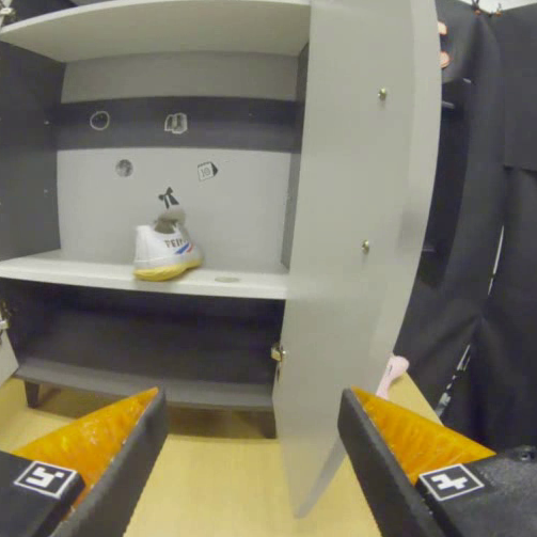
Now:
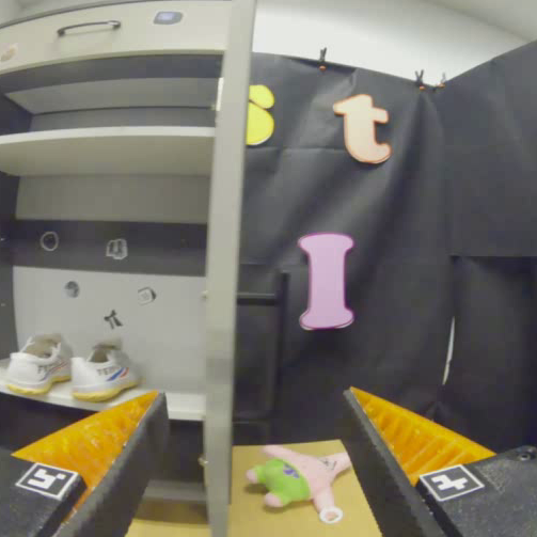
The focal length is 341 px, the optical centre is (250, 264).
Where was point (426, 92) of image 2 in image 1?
[482, 16]
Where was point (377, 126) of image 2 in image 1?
[440, 36]
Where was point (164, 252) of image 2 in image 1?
[228, 126]
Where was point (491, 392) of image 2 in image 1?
[533, 311]
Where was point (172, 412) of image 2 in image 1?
[251, 286]
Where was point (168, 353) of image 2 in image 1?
[234, 230]
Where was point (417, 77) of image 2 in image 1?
[474, 2]
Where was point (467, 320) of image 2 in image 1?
[516, 233]
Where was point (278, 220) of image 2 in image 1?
hidden
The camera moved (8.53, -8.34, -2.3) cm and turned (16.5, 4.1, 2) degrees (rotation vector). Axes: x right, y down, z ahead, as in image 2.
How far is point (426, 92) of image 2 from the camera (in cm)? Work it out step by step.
Match in image 1: (482, 16)
Lens distortion: too large to triangulate
Depth ~ 98.4 cm
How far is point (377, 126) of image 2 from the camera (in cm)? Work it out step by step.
Match in image 1: (440, 36)
Lens distortion: too large to triangulate
Depth ~ 99.4 cm
